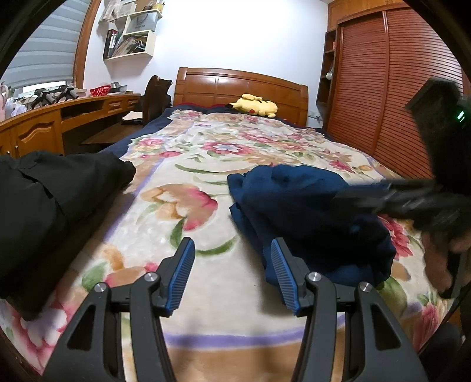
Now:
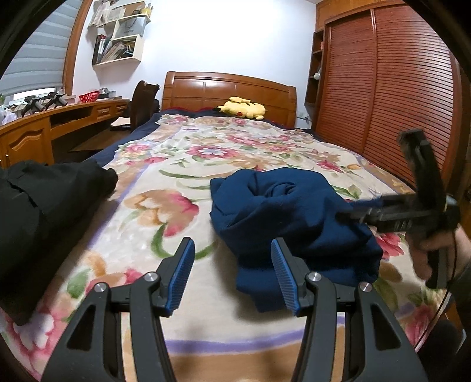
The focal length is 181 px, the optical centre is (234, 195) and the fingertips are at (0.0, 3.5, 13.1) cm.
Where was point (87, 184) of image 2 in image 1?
[105, 176]
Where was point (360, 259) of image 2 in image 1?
[373, 258]
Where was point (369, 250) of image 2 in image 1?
[383, 249]
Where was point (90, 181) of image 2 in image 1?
[108, 173]
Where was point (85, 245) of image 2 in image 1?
[101, 238]
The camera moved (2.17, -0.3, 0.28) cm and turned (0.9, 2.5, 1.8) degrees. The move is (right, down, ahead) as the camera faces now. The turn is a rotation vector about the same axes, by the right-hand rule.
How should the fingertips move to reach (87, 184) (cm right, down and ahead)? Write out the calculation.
Same point in image 1: (105, 176)
Lens distortion: too large to triangulate
Depth ≈ 20.2 cm
Right of the camera ≈ -21.6 cm
Down from the camera ≈ -1.5 cm
Offset = (right, down, depth) − fingertips = (-21.6, -1.5, 20.2) − (0.0, 3.5, 13.1) = (-21.6, -5.0, 7.1) cm
Between the fingers? no
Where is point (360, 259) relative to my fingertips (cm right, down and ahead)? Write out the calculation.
Same point in image 1: (373, 258)
Lens distortion: too large to triangulate
Depth ≈ 17.7 cm
Right of the camera ≈ 16.0 cm
Down from the camera ≈ 8.1 cm
Offset = (right, down, depth) − fingertips = (16.0, 8.1, 17.7) − (0.0, 3.5, 13.1) = (16.0, 4.6, 4.6) cm
Between the fingers? no
